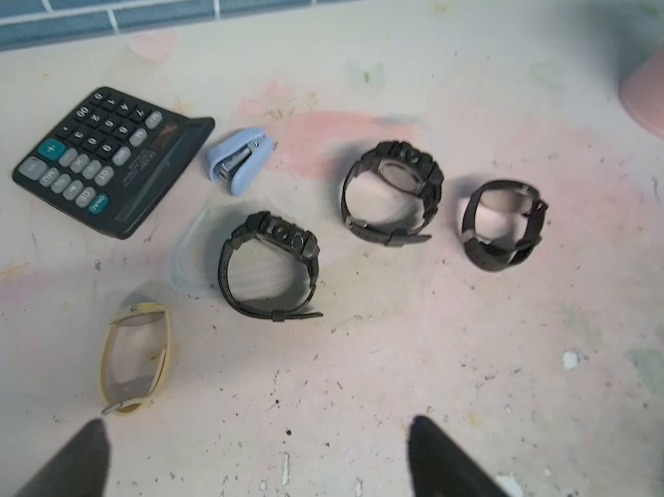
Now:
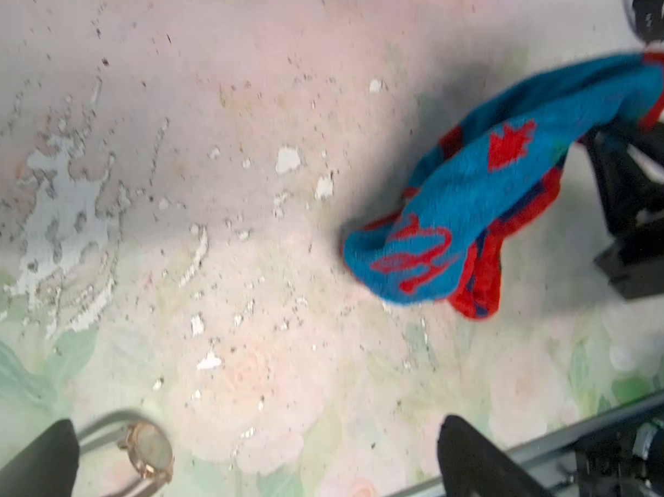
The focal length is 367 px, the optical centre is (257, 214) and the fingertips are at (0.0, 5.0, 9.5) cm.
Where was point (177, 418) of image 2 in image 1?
out of view
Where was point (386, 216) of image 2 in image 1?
out of view
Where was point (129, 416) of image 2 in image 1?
out of view
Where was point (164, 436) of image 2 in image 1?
out of view
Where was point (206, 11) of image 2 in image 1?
[365, 342]
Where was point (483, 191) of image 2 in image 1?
out of view
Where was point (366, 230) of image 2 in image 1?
out of view
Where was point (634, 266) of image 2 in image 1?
out of view
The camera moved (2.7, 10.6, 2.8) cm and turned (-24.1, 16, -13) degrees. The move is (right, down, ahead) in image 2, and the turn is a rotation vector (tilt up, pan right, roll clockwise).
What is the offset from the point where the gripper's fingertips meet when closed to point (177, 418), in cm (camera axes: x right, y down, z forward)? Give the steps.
Match in image 1: out of view, so can't triangulate
Depth ≈ 23.2 cm
Right of the camera ≈ -5.0 cm
Down from the camera ≈ 12.0 cm
Offset = (right, down, depth) − fingertips = (-5.0, 12.0, 23.2) − (0.0, 5.0, 9.5) = (-5.0, 7.0, 13.7) cm
Between the fingers? no
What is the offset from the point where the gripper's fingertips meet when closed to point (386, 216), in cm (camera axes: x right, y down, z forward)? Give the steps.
Match in image 1: out of view, so can't triangulate
Depth ≈ 28.3 cm
Right of the camera = (x − centre x) × depth / focal length = (386 − 257) × 28.3 / 367 = 9.9 cm
Down from the camera = (y − centre y) × depth / focal length = (216 − 214) × 28.3 / 367 = 0.2 cm
Offset = (right, down, depth) − fingertips = (9.9, 0.2, 28.3) − (0.0, 5.0, 9.5) = (9.9, -4.8, 18.8) cm
Between the fingers? no
